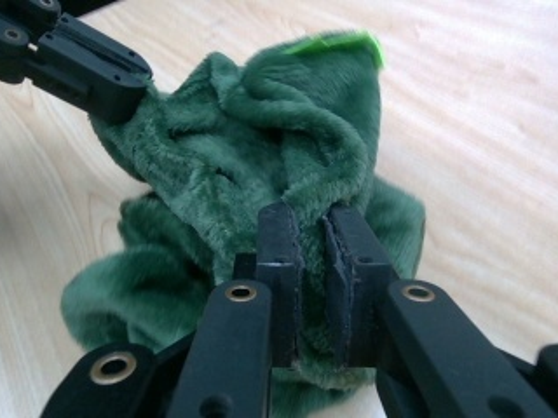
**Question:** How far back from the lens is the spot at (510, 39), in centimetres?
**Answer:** ~30.2 centimetres.

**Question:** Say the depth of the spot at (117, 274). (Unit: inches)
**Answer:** ~5.0 inches.

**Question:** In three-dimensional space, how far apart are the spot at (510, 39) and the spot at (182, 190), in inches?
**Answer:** ~12.0 inches.

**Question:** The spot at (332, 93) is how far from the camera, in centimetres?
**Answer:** ~14.4 centimetres.

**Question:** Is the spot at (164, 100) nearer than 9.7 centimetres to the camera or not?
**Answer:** Nope.

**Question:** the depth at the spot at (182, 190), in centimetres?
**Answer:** ~13.4 centimetres.

